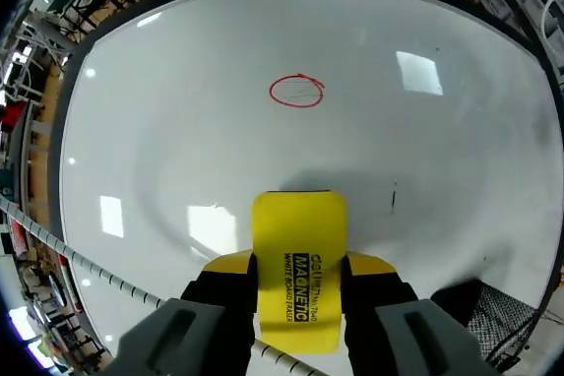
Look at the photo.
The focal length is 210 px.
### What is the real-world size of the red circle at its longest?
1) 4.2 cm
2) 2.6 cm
1

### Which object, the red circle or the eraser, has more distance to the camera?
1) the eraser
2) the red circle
2

